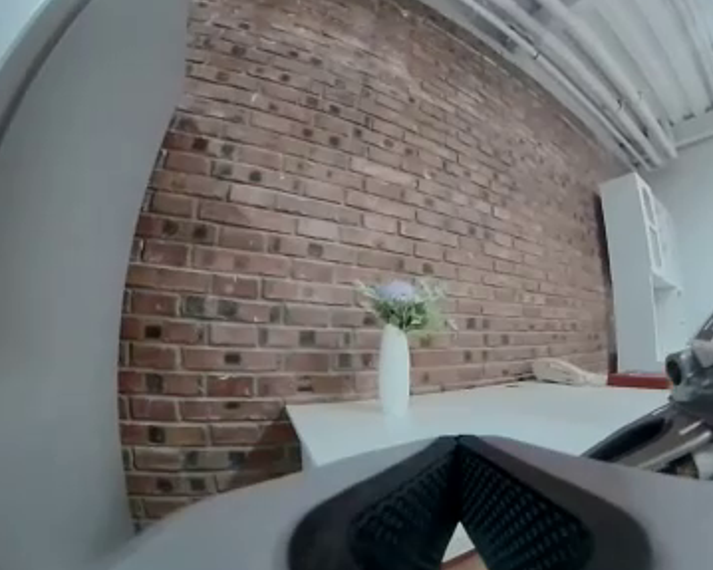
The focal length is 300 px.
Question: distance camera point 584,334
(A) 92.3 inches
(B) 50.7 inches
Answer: B

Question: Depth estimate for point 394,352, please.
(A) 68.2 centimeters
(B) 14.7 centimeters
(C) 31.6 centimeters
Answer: A

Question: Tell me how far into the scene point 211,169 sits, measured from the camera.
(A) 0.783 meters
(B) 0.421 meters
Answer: A

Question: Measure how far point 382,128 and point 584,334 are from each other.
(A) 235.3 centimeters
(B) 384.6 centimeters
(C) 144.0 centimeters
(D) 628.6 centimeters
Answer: C

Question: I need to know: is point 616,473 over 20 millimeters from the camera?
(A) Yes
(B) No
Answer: A

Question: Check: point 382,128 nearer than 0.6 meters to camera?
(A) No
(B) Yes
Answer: A

